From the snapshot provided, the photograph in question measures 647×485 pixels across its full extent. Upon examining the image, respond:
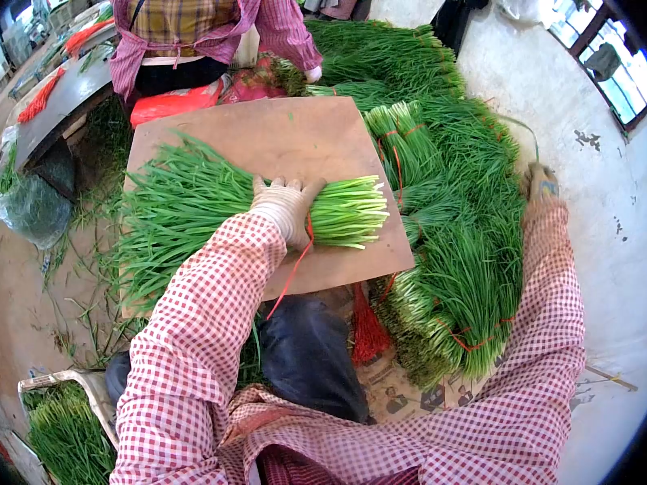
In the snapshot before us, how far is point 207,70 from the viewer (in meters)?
1.639

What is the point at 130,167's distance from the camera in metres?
0.432

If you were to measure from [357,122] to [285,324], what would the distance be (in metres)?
0.494

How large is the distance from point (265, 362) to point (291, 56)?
0.881 metres

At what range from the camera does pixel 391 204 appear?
20.55 inches

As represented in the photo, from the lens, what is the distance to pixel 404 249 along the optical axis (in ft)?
1.630

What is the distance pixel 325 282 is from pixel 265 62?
4.372ft

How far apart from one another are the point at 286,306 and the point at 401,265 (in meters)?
0.245

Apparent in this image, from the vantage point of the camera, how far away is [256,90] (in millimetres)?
1050

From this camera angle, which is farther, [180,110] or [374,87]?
[374,87]

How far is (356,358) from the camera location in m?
0.778

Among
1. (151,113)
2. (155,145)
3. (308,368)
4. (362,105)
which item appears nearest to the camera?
(308,368)

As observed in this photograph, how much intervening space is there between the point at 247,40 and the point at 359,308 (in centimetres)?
139.3

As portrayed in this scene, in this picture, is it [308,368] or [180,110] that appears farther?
[180,110]

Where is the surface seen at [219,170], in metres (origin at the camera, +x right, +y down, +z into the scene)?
(-0.193, -0.134, 0.421)

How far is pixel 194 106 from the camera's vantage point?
2.003 feet

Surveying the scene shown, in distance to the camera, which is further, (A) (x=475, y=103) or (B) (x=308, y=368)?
(A) (x=475, y=103)

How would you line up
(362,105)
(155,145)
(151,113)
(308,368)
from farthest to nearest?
(362,105)
(151,113)
(155,145)
(308,368)

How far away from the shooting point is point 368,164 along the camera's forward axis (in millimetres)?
542

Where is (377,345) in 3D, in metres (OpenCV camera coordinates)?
(0.191, 0.358, 0.804)

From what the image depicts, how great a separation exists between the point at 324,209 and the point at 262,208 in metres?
0.105

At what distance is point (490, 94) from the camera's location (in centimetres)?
96.6

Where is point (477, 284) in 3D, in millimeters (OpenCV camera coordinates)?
(486, 134, 664)
